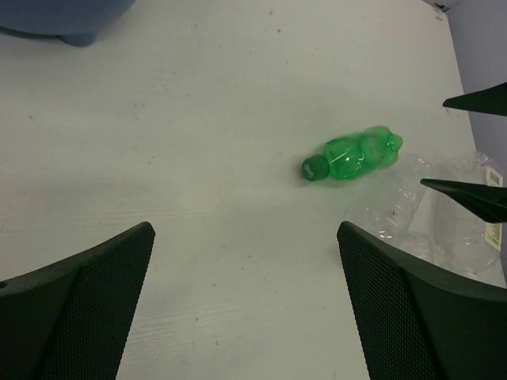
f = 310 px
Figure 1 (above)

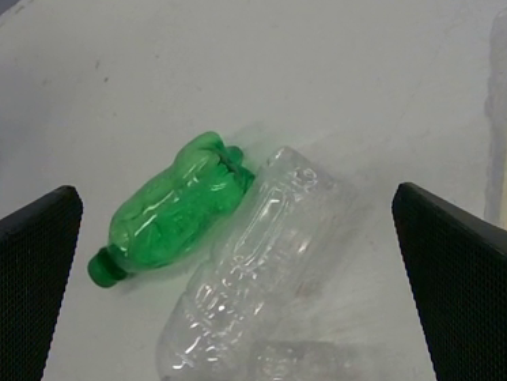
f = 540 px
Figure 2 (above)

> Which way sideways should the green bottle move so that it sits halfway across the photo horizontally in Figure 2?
right
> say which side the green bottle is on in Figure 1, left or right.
right
